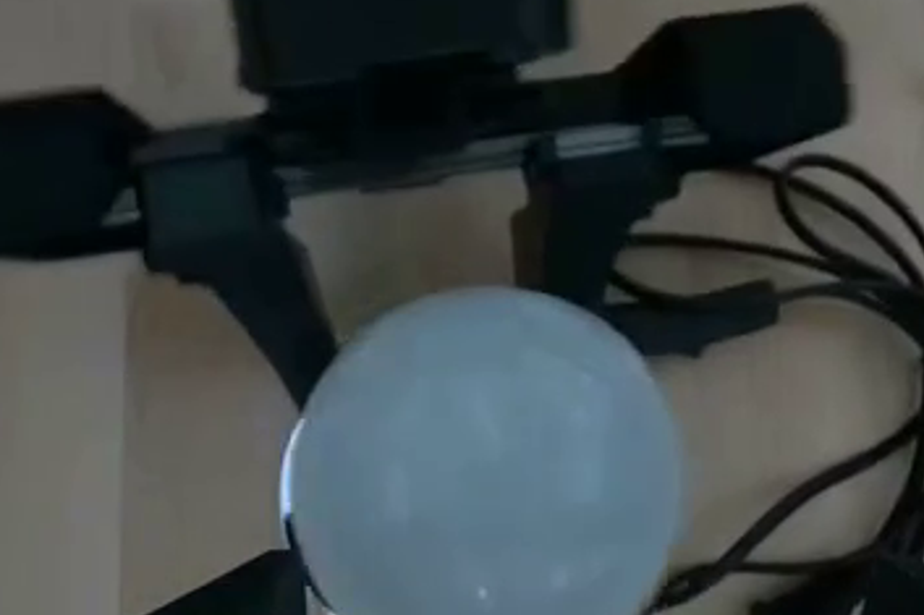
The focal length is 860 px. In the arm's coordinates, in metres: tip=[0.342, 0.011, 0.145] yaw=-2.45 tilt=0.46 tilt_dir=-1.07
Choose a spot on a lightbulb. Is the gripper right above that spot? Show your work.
Lightbulb: at (480, 485)
Where the gripper would land: (578, 575)
Offset right in the picture ≈ -0.013 m
Offset up in the picture ≈ 0.012 m
Picture right, in the arm's axes = (cos(yaw), sin(yaw)) = (cos(-2.45), sin(-2.45)) = (-0.770, -0.638)
Picture up, in the arm's axes = (-sin(yaw), cos(yaw)) = (0.638, -0.770)
Move = offset right * picture right + offset up * picture up = -0.013 * (-0.770, -0.638) + 0.012 * (0.638, -0.770) = (0.018, -0.001) m
Goal = tip + move = (0.342, 0.011) + (0.018, -0.001) = (0.360, 0.010) m
Distance to move = sqrt(0.018^2 + (-0.001)^2) = 0.018 m
Lined up (within 0.02 m)? 0.018 < 0.02, so yes
